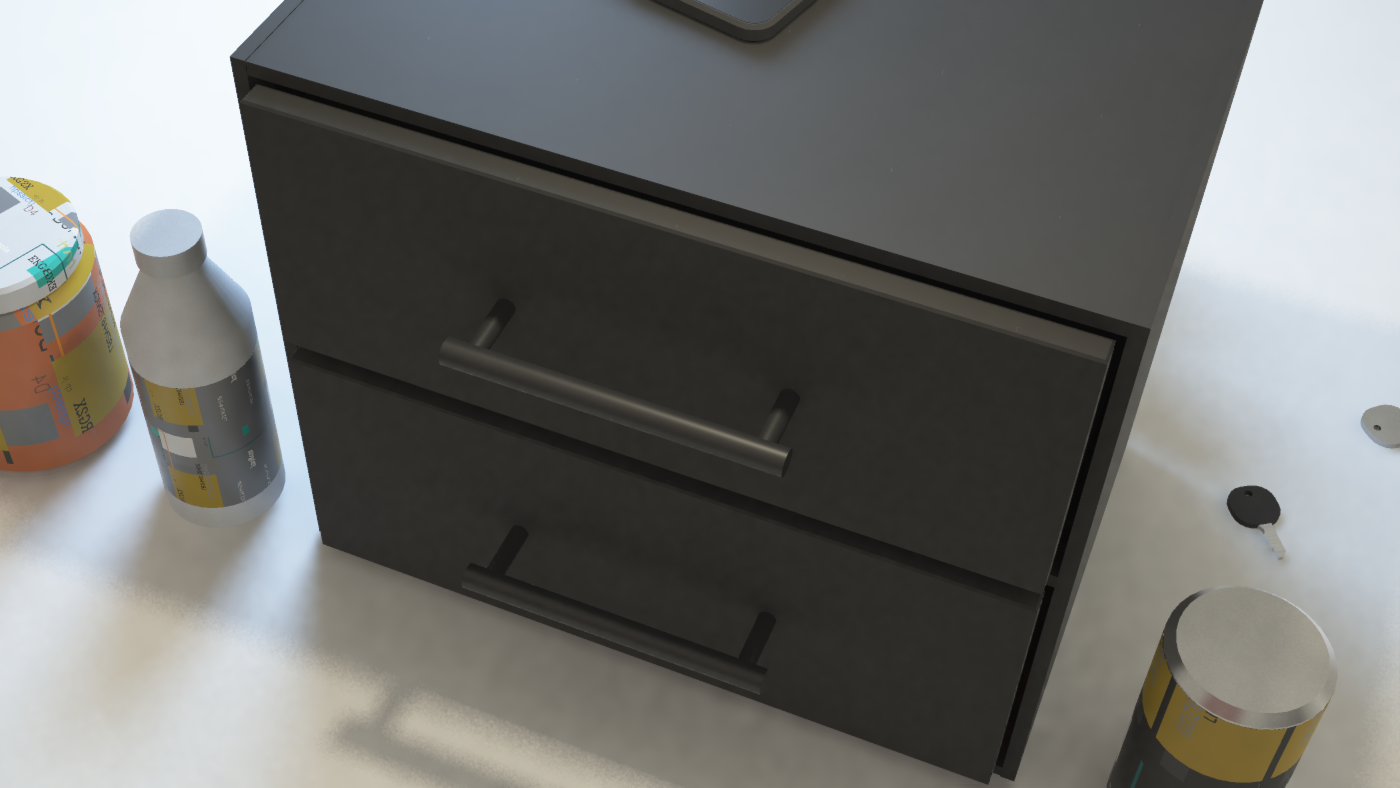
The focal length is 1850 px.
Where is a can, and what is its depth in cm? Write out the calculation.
Position in the image: (1228, 695)
Edges: (1147, 674), (1311, 736)
Span in pixels = sqrt((1311 - 1147)**2 + (736 - 674)**2) = 175 px
True span ~ 6.4 cm
Distance from the camera = focal length * true span / span in pixels = 1850 * 6.4 / 175 = 67.7 cm
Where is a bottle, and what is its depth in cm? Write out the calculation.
Position in the image: (200, 376)
Edges: (134, 381), (261, 354)
Span in pixels = sqrt((261 - 134)**2 + (381 - 354)**2) = 130 px
True span ~ 5.6 cm
Distance from the camera = focal length * true span / span in pixels = 1850 * 5.6 / 130 = 79.7 cm
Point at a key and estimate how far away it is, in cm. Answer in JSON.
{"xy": [1257, 513], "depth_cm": 90.6}
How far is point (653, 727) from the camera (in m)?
0.815
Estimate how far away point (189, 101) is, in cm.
109.8
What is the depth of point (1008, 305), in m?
0.795
